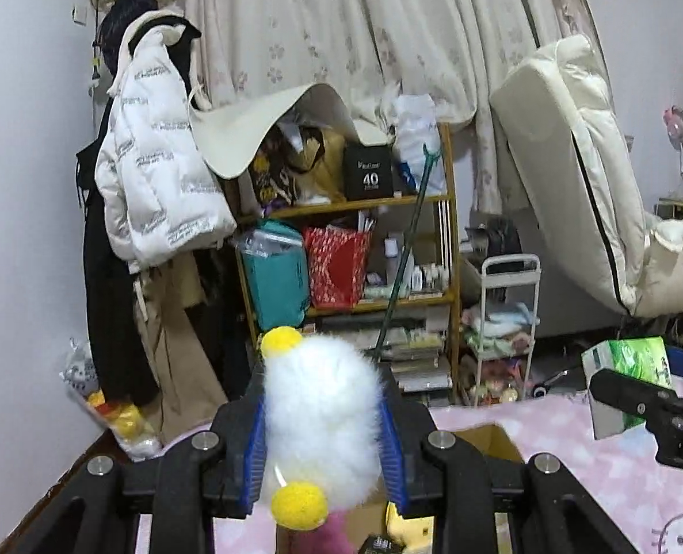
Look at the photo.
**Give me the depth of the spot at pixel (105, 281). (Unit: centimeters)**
Around 86.1cm.

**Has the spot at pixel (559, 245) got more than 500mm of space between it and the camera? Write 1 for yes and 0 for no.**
1

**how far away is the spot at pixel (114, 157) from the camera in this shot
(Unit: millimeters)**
Its depth is about 724mm.

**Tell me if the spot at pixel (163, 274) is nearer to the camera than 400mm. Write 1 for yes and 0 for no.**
0

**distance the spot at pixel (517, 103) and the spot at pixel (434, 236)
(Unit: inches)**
They're about 23.2in apart.

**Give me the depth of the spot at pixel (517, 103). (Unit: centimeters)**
I'd estimate 86.9cm.

